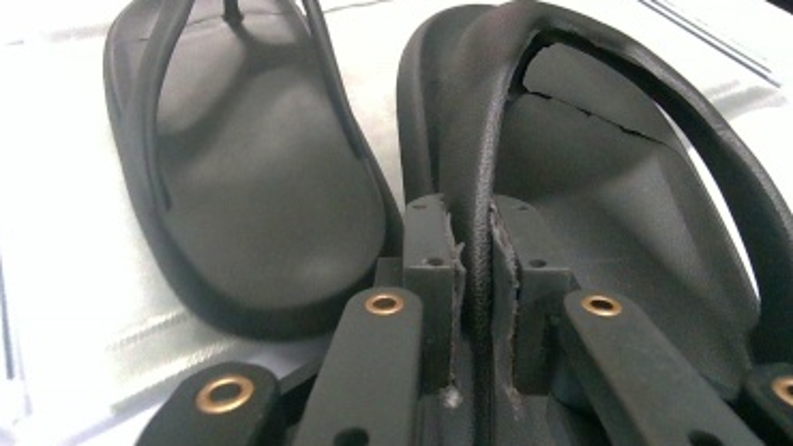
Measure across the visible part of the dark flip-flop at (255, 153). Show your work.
True span ≈ 9.4 cm
Edges: (133, 201), (351, 117)
Span in pixels = √((351 - 133)² + (201 - 117)²) = 234 px
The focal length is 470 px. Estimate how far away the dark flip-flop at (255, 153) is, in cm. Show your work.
Depth = focal length × true span / span in pixels = 470 × 9.4 / 234 = 18.9 cm
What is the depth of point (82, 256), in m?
0.194
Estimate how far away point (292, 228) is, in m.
0.176
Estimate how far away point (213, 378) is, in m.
0.064
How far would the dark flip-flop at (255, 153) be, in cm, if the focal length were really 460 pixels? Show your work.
Depth = focal length × true span / span in pixels = 460 × 9.4 / 234 = 18.5 cm
